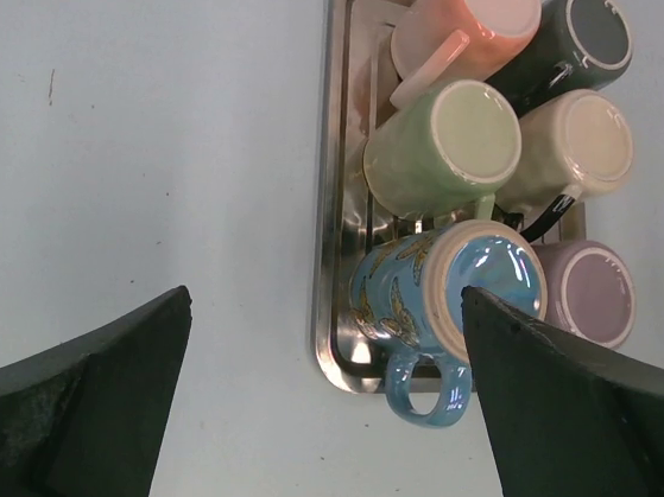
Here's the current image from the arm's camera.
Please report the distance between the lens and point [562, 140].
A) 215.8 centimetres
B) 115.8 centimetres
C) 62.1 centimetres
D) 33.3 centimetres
D) 33.3 centimetres
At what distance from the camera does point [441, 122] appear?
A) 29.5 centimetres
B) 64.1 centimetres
A) 29.5 centimetres
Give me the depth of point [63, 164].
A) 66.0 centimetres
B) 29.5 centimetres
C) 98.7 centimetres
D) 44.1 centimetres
B) 29.5 centimetres
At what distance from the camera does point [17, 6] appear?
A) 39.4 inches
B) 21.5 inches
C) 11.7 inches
C) 11.7 inches
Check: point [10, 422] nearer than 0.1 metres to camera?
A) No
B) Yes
B) Yes
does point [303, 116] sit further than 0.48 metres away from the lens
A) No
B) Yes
A) No
